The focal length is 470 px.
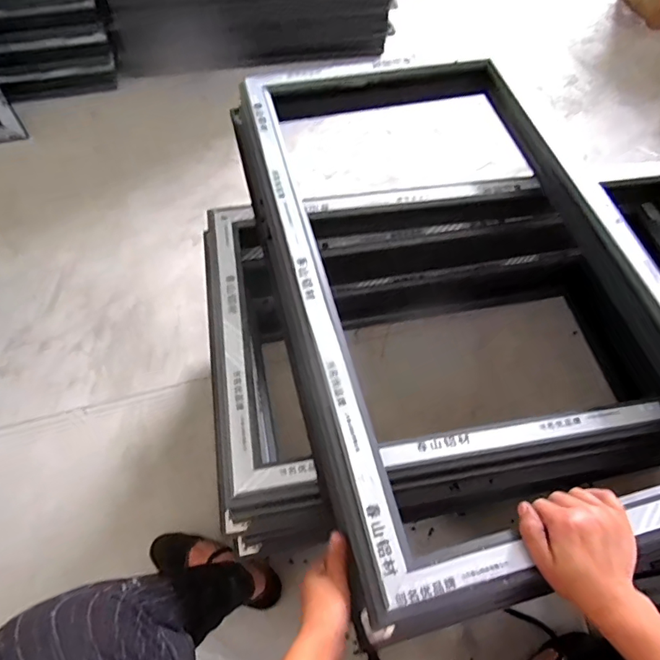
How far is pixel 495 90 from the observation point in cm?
90.1

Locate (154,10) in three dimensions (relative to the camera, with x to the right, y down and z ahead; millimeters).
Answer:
(-531, -962, 1628)

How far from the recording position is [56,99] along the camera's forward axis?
1656 mm

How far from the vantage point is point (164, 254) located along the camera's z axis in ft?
4.227

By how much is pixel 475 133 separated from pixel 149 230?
100.9cm

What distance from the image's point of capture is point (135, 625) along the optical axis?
0.440 metres

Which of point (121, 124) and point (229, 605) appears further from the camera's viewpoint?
point (121, 124)

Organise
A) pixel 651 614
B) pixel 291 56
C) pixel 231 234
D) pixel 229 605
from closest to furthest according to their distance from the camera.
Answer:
pixel 651 614 < pixel 229 605 < pixel 231 234 < pixel 291 56

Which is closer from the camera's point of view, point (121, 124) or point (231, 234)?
point (231, 234)

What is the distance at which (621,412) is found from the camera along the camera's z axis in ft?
1.954

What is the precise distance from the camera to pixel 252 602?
2.461ft

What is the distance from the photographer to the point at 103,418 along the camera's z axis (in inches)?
40.73

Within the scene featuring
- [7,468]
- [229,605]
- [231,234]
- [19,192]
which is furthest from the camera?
[19,192]

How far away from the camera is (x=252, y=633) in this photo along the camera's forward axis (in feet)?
2.584

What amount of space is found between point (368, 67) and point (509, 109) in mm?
260

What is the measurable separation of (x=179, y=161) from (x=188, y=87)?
1.121ft

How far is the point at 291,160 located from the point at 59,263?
712 millimetres

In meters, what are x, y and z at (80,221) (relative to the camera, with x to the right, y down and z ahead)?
(-0.697, -0.286, 1.420)

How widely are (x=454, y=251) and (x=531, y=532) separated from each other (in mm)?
872

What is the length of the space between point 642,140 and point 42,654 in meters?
2.009

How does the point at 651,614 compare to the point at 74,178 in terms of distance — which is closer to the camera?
the point at 651,614

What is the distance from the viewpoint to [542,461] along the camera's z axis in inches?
23.97

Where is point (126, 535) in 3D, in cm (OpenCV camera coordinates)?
(-41.0, 42.5, 92.9)
